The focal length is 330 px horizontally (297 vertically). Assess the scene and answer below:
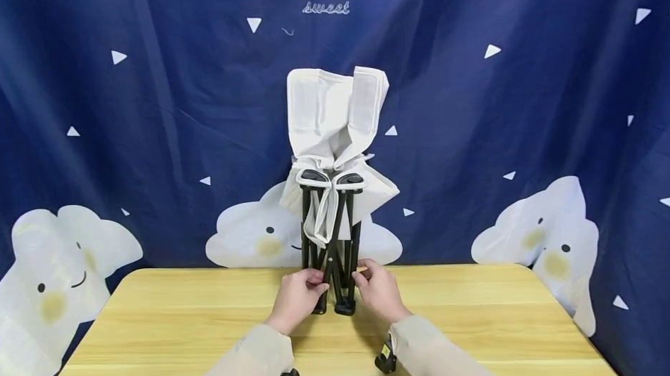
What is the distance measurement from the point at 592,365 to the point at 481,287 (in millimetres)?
233

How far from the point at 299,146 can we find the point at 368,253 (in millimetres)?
374

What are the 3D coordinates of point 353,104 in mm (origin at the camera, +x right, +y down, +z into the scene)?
(29, -150, 560)

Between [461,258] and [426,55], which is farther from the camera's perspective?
[461,258]

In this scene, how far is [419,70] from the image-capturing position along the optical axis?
623 mm

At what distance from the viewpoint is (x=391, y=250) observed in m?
0.809

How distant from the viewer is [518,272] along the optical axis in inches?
32.50

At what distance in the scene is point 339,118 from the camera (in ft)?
1.897

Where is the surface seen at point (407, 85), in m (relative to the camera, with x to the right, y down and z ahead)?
(0.129, -0.206, 0.635)

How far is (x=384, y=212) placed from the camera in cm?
75.1

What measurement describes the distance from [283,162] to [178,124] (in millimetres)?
215

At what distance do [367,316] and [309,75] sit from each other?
52.5 cm

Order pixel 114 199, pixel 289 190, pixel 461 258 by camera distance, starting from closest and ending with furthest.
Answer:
1. pixel 289 190
2. pixel 114 199
3. pixel 461 258

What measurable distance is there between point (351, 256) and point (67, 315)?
0.569 meters

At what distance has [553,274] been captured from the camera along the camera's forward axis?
2.498ft

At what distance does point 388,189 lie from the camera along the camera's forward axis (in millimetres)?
569

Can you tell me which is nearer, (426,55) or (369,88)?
(369,88)

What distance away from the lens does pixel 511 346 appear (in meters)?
0.624

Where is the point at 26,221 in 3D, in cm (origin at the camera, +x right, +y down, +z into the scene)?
(-53.7, 6.4, 54.3)

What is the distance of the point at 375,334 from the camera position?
0.631 meters

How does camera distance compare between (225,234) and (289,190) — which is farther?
(225,234)

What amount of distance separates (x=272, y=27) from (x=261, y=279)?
58.9 cm

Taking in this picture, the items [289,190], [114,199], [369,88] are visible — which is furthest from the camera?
[114,199]
